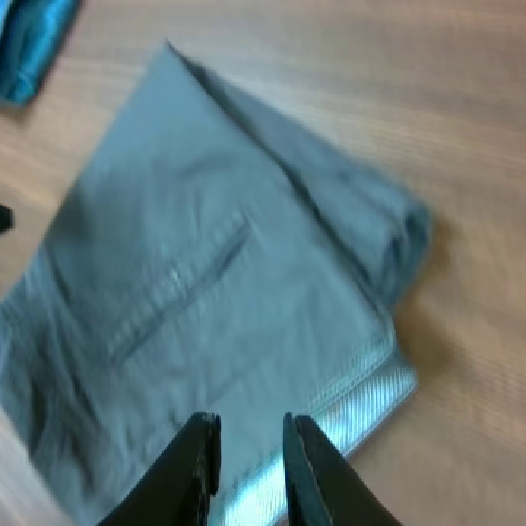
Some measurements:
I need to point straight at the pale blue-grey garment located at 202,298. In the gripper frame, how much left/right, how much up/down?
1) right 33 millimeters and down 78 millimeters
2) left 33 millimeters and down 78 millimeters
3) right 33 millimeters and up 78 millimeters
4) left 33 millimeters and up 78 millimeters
2
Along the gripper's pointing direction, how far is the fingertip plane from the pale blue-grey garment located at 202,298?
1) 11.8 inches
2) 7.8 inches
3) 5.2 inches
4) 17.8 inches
2
